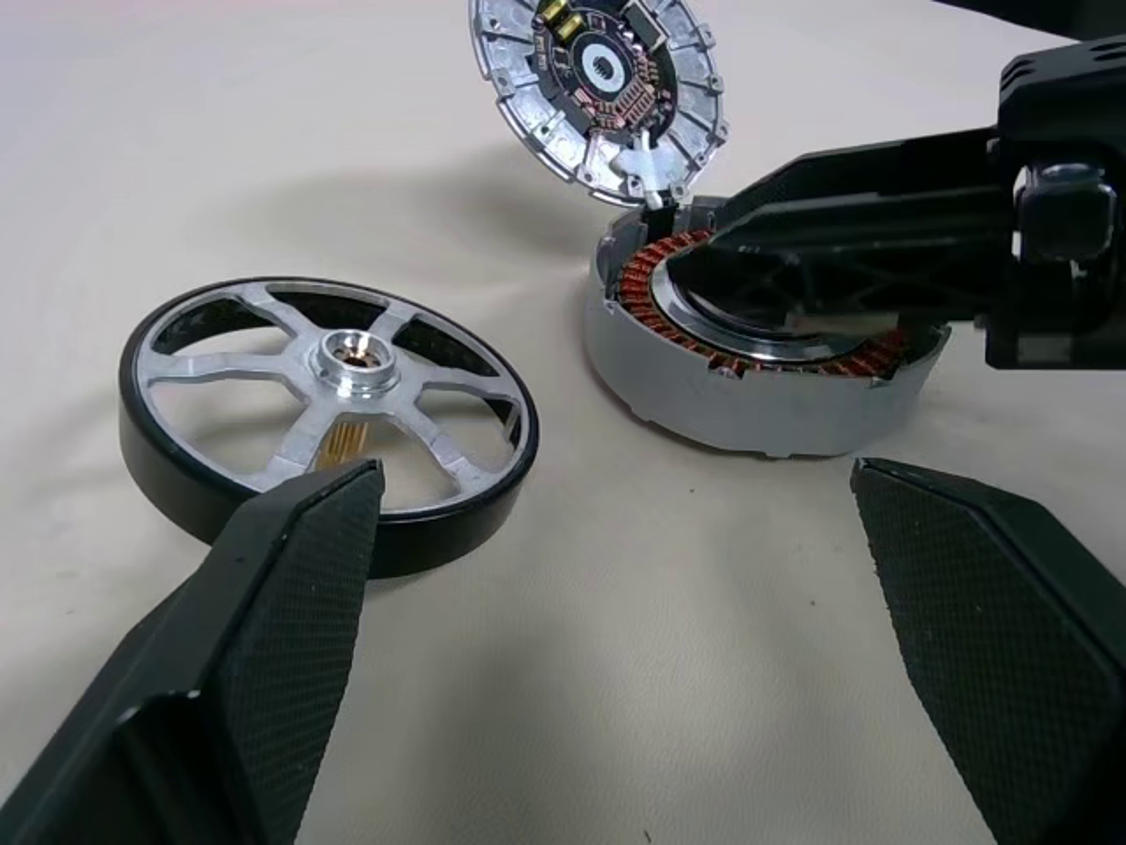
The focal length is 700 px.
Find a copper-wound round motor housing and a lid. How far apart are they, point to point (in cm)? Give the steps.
Copper-wound round motor housing: pixel (838, 395), depth ≈ 15.7 cm
Lid: pixel (607, 87), depth ≈ 21.4 cm
Offset across the image ≈ 11.0 cm
Depth offset = 21.4 - 15.7 = 5.7 cm
Straight-line distance = √(offset across the image² + depth offset²) = √(11.0² + 5.7²) = 12.4 cm
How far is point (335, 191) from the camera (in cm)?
25.1
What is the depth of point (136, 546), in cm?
13.7
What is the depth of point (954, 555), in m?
0.078
